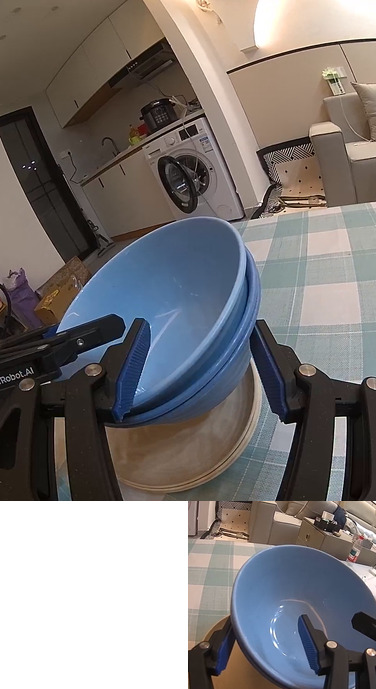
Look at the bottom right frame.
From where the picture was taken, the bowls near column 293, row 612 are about 19 cm away.
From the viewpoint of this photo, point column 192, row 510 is 108 cm away.
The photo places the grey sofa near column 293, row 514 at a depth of 164 cm.
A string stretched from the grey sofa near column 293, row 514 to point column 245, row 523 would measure 75 cm.
